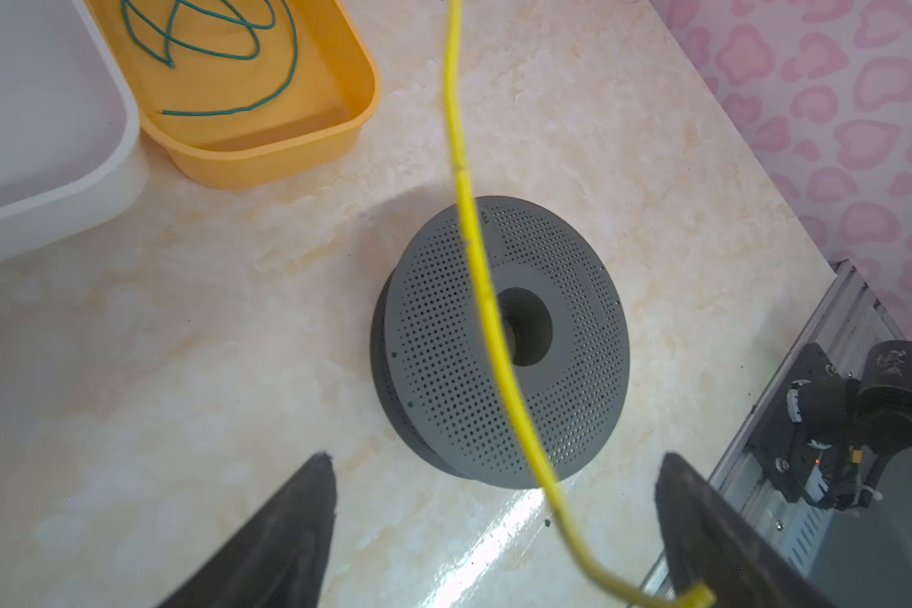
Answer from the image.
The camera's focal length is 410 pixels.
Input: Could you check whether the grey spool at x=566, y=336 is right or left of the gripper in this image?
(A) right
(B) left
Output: (A) right
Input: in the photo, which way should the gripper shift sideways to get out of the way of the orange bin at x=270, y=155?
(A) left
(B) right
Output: (B) right
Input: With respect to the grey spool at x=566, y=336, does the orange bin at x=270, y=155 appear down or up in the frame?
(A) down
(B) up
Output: (B) up
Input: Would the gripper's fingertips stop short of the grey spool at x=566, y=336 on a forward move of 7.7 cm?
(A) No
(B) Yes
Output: (B) Yes
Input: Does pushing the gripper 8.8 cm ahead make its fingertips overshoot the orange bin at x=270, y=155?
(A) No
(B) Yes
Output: (A) No
